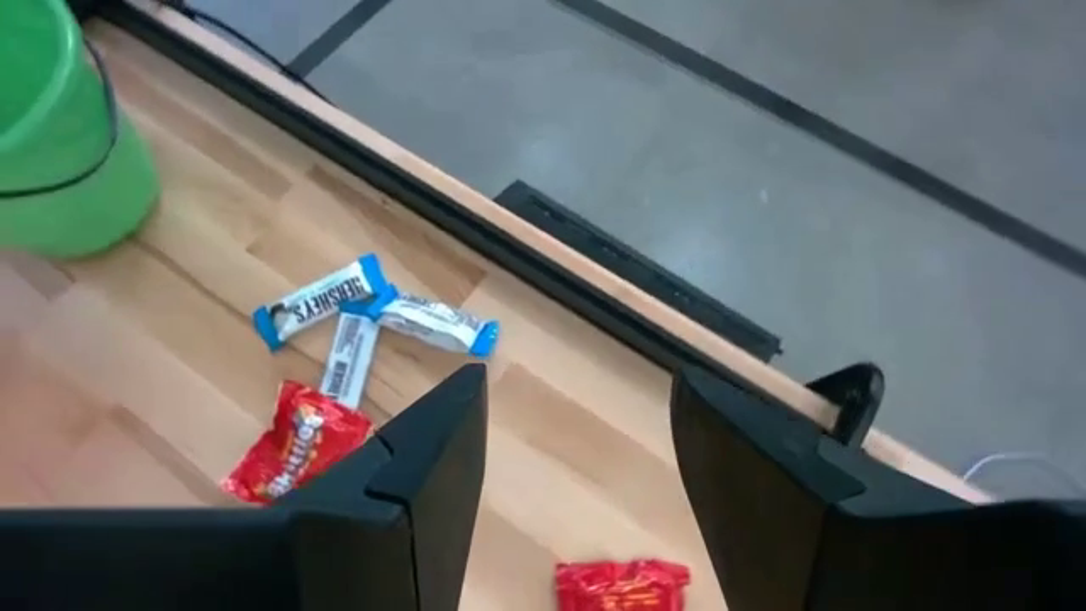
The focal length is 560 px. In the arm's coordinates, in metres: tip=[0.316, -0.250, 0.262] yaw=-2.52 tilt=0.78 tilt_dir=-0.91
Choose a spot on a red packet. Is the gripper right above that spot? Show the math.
Red packet: at (601, 586)
Spot straight below the gripper: (575, 502)
Offset right in the picture ≈ 0.014 m
Offset up in the picture ≈ -0.048 m
Picture right, in the arm's axes = (cos(yaw), sin(yaw)) = (cos(-2.52), sin(-2.52)) = (-0.813, -0.582)
Picture up, in the arm's axes = (-sin(yaw), cos(yaw)) = (0.582, -0.813)
Move = offset right × picture right + offset up × picture up = 0.014 × (-0.813, -0.582) + (-0.048) × (0.582, -0.813) = (-0.039, 0.031) m
New position = tip + move = (0.316, -0.250) + (-0.039, 0.031) = (0.277, -0.219) m
Distance to move = √((-0.039)² + 0.031²) = 0.050 m
Lined up (within 0.02 m)? 0.050 ≥ 0.02, so no
